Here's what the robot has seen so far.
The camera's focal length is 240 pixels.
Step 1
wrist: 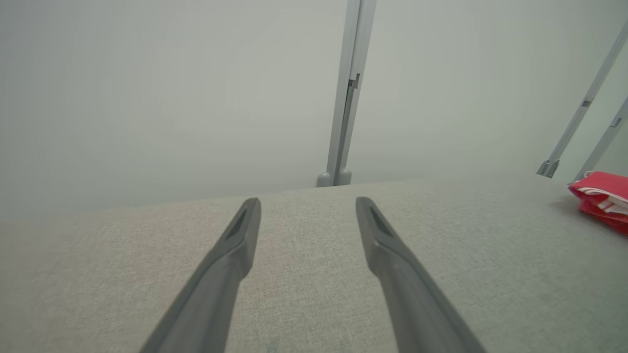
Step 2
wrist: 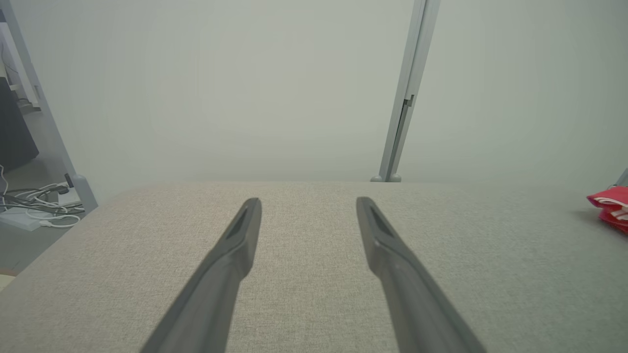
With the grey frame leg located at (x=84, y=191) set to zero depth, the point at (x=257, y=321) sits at -51.1 cm.
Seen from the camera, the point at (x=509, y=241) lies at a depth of 34.0 cm.
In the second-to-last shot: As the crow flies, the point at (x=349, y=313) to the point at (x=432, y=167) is 76.6 cm.
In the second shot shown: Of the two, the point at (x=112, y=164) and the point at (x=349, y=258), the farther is the point at (x=112, y=164).
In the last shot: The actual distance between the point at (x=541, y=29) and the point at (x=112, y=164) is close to 132.5 cm.
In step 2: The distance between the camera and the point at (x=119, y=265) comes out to 27.7 cm.
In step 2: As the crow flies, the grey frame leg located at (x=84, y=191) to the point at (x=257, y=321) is 86.3 cm.
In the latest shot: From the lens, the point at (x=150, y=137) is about 67.8 cm away.
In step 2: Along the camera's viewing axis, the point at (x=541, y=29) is 64.1 cm out.
